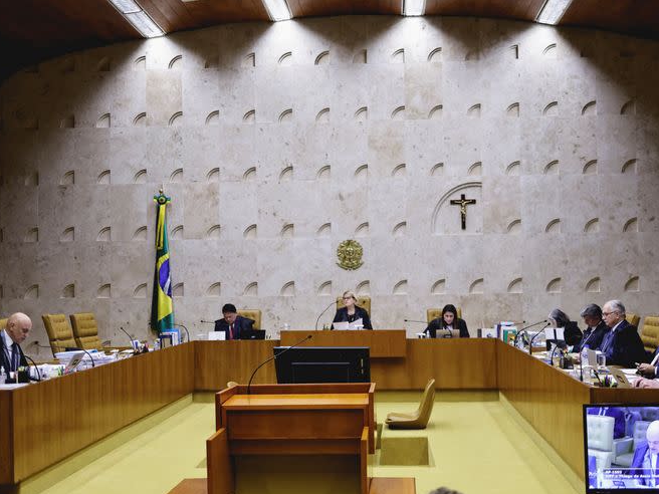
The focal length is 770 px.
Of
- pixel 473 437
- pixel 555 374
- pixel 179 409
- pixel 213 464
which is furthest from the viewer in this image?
pixel 179 409

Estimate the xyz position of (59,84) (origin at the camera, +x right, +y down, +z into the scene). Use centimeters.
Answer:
(-392, -236, 1131)

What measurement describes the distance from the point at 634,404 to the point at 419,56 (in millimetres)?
7658

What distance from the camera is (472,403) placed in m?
8.44

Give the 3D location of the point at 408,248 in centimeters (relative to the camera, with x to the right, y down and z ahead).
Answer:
(110, 2, 1074)

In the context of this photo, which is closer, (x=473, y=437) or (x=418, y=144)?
(x=473, y=437)

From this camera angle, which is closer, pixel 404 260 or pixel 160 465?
pixel 160 465

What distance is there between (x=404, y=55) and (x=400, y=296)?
340 cm

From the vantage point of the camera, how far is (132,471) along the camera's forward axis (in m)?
5.63

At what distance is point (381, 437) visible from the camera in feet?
20.8

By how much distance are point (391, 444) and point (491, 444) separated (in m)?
0.83

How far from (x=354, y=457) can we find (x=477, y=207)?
6.80 meters

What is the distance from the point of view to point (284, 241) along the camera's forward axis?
35.8ft

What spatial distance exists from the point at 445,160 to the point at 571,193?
1.78m

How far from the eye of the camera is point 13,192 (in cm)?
1128

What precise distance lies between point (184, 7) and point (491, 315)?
5.89 metres

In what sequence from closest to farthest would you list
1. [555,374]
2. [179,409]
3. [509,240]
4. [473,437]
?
[555,374] → [473,437] → [179,409] → [509,240]

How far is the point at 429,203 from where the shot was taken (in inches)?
423

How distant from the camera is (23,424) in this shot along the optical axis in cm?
487

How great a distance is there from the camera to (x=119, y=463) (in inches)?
232

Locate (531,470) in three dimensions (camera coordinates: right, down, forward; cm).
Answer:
(142, 157, 542)

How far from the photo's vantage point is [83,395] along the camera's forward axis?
5.81 m

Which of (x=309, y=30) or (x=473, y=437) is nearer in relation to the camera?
(x=473, y=437)
